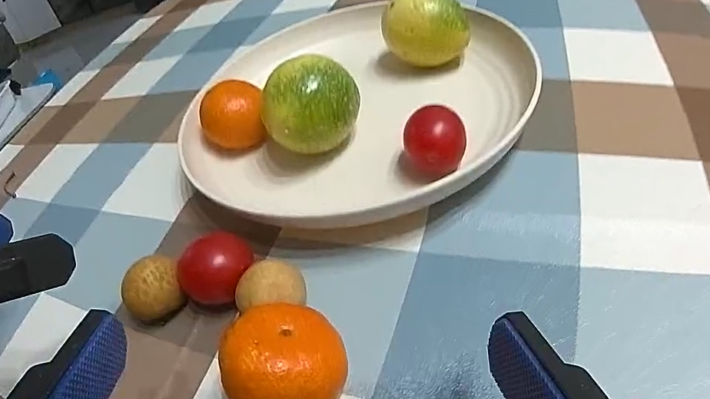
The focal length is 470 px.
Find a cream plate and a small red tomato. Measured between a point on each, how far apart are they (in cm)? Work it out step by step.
Cream plate: pixel (359, 183), depth: about 22.1 cm
Small red tomato: pixel (214, 262), depth: about 17.9 cm
Gap in the image plane: about 6.8 cm
Depth gap = 22.1 - 17.9 = 4.2 cm
Straight-line distance = sqrt(gap in the image plane^2 + depth gap^2) = sqrt(6.8^2 + 4.2^2) = 8.0 cm
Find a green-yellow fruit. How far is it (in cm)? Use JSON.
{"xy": [423, 24], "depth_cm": 24.4}
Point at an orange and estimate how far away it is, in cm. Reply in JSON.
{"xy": [283, 363], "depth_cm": 13.2}
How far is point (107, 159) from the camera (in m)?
0.324
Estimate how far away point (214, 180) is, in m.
0.240
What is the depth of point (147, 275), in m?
0.186
